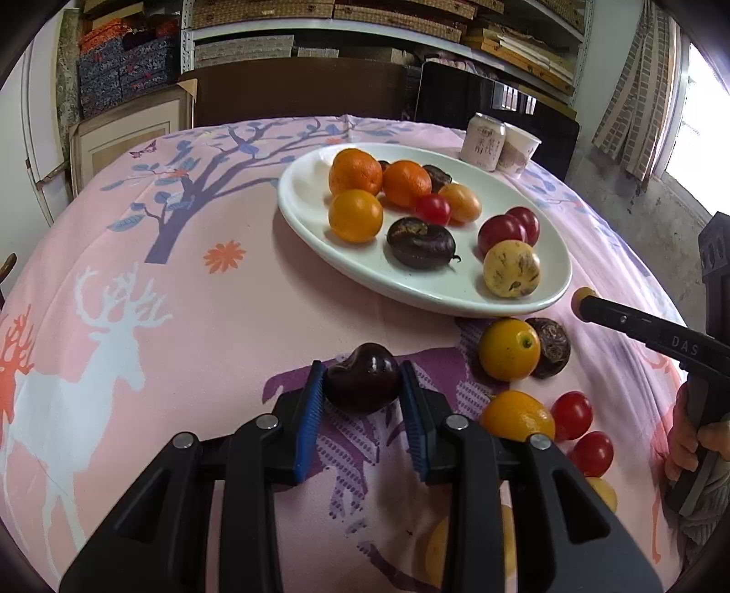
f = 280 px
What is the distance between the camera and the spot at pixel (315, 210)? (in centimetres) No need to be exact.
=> 21 cm
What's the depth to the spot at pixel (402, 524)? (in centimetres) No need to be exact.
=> 9 cm
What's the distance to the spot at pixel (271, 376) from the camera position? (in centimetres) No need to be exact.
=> 13 cm
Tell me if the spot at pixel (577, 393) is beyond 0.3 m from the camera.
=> nope
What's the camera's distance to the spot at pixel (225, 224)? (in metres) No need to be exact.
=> 0.21 m
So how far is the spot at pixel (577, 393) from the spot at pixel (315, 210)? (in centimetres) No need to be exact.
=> 23 cm
